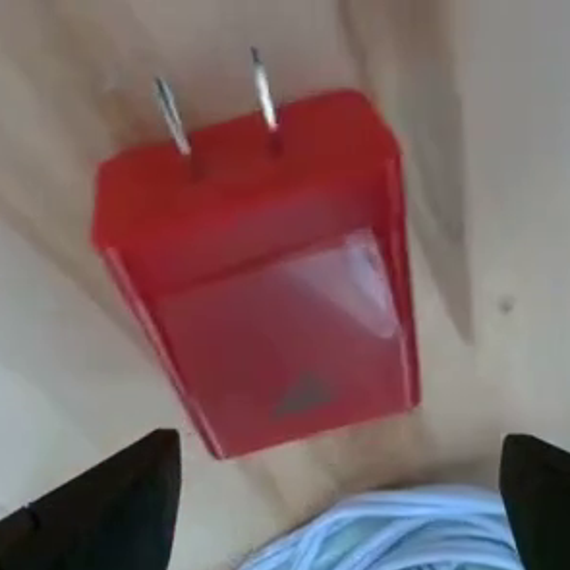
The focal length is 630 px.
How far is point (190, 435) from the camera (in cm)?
16.0
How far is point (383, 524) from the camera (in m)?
0.185
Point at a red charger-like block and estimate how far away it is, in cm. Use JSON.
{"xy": [248, 234], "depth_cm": 8.8}
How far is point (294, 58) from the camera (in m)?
0.099
